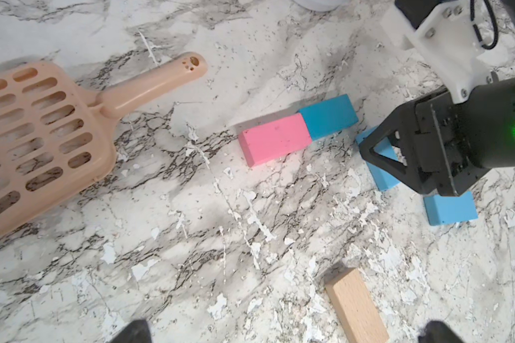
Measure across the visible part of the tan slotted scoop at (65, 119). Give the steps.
True span ≈ 8.9 cm
Edge pixels: (29, 58), (100, 179)
Apparent span = √((100 − 29)² + (179 − 58)²) = 140 px
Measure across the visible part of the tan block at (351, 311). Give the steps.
True span ≈ 3.4 cm
Edge pixels: (337, 318), (374, 302)
Apparent span = √((374 − 337)² + (318 − 302)²) = 40 px
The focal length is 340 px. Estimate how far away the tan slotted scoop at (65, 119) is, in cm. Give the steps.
Distance = focal length × true span / apparent span = 340 × 8.9 / 140 = 21.6 cm
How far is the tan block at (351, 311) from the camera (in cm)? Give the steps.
Distance = focal length × true span / apparent span = 340 × 3.4 / 40 = 28.9 cm
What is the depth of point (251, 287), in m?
0.262
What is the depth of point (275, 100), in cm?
32.1
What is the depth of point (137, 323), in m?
0.090
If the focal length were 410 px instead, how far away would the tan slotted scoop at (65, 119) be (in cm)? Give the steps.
Distance = focal length × true span / apparent span = 410 × 8.9 / 140 = 26.1 cm
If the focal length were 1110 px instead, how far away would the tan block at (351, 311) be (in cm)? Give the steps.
Distance = focal length × true span / apparent span = 1110 × 3.4 / 40 = 94.3 cm
